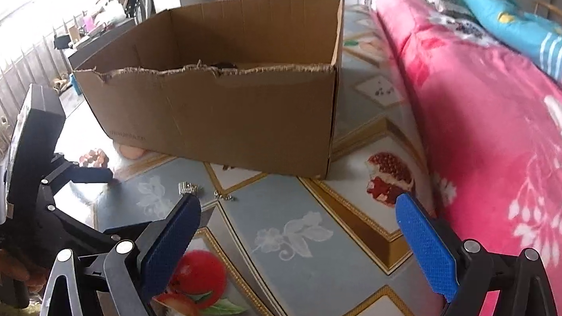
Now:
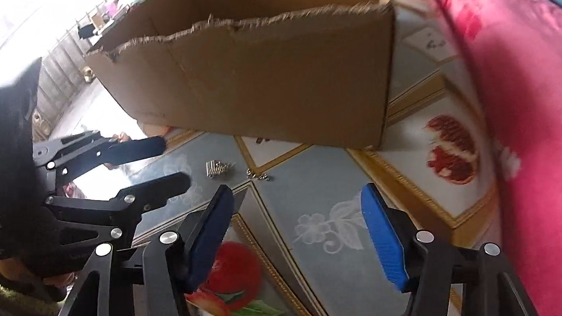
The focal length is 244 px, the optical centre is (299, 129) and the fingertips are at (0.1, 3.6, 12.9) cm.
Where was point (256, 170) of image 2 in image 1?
[223, 192]
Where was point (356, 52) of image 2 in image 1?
[308, 100]
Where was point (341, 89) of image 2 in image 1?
[295, 128]
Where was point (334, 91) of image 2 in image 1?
[289, 129]
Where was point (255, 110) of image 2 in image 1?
[224, 141]
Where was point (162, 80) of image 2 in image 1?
[148, 107]
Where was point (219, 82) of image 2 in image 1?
[198, 115]
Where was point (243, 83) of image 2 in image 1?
[218, 118]
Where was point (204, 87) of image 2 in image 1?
[184, 117]
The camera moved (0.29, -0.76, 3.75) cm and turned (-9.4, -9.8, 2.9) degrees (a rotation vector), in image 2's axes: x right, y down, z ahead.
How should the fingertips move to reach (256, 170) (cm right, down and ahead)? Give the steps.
In image 1: (223, 192)
Lens distortion: too large to triangulate
Estimated depth ≈ 18.4 cm
Right of the camera = (x - centre x) × depth / focal length = (256 - 299) × 18.4 / 244 = -3.2 cm
Down from the camera = (y - centre y) × depth / focal length = (170 - 129) × 18.4 / 244 = 3.1 cm
Offset = (right, down, depth) - fingertips = (-3.2, 3.1, 18.4) - (0.1, 3.6, 12.9) = (-3.3, -0.5, 5.5) cm
Between the fingers? no
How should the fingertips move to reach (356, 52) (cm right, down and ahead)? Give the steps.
In image 1: (308, 100)
Lens distortion: small
Corrected for the turn = (308, 100) rotated by (9.4, 9.8, -2.9) degrees = (349, 56)
Shift in x = 349 - 356 = -7 px, too small to triangulate
Estimated depth ≈ 11.0 cm
Right of the camera ≈ 2.7 cm
Down from the camera ≈ -3.7 cm
Offset = (right, down, depth) - fingertips = (2.7, -3.7, 11.0) - (0.1, 3.6, 12.9) = (2.6, -7.3, -1.9) cm
Between the fingers? no
